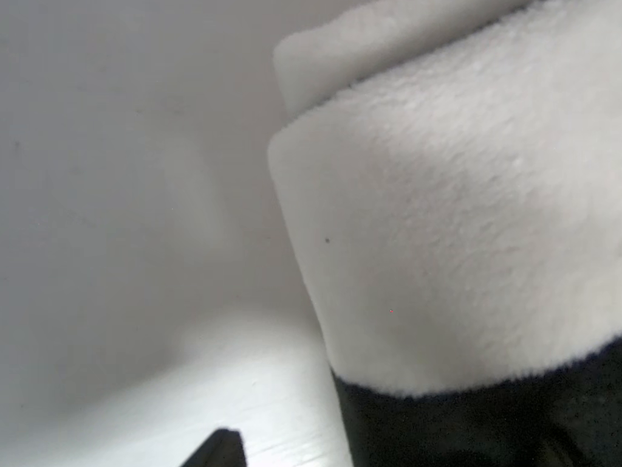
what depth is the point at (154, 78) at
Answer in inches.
Somewhere near 4.7 in.
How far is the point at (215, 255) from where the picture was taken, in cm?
Depth: 12.6 cm.
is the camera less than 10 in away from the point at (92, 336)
yes
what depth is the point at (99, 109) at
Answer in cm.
It's 11.7 cm away.
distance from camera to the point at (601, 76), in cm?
Looks like 5.9 cm.
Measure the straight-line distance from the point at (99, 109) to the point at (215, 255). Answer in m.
~0.045 m
